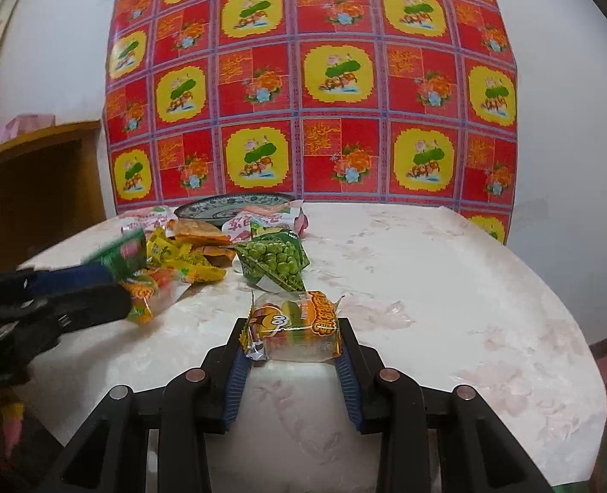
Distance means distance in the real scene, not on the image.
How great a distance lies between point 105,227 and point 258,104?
34.7 centimetres

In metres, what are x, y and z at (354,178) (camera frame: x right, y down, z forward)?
(0.089, -0.118, 0.436)

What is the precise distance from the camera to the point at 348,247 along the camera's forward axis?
0.804ft

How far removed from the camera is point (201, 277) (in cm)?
17.9

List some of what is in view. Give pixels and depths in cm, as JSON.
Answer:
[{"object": "orange candy pack", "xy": [294, 328], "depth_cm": 10.6}, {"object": "table", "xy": [443, 313], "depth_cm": 13.9}]

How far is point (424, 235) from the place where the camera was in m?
0.260

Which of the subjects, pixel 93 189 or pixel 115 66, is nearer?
pixel 115 66

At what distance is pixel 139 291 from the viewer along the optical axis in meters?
0.135

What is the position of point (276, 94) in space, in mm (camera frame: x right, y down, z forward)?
(-45, -262, 395)

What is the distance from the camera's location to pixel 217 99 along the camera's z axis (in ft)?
1.327

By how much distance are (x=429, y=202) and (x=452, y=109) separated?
0.594ft

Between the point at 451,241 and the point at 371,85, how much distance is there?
29.8 cm

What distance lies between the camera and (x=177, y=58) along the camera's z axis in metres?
0.371

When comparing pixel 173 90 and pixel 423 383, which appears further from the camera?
pixel 173 90

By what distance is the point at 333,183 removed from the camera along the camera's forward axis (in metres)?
0.444

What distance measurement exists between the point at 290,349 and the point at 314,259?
0.396ft

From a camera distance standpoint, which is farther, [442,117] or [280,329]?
[442,117]

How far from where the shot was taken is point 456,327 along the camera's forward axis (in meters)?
0.126
